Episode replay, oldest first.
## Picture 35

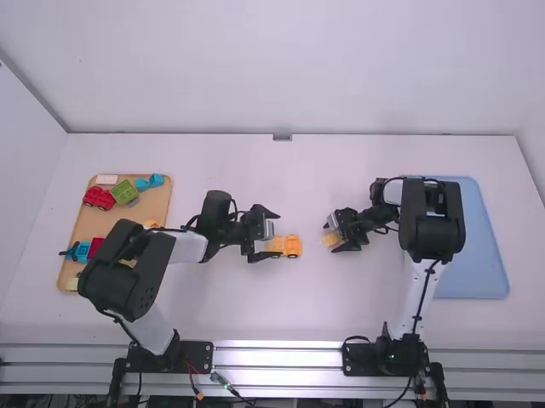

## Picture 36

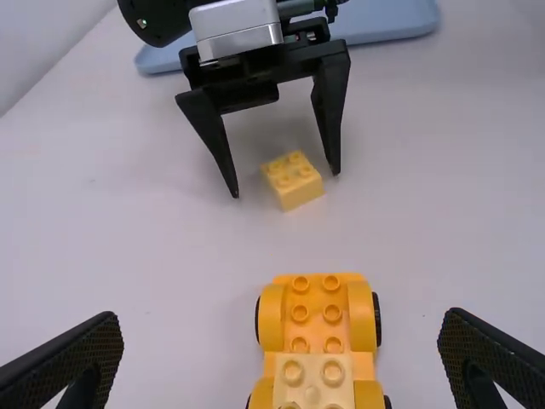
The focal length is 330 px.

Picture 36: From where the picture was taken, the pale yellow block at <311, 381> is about 5.2in away.
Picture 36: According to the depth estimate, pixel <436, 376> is 6.2in from the camera.
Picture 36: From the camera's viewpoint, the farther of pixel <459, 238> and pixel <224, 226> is pixel <224, 226>.
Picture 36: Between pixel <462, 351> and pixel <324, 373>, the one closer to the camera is pixel <462, 351>.
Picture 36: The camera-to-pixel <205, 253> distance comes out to 9.0in.
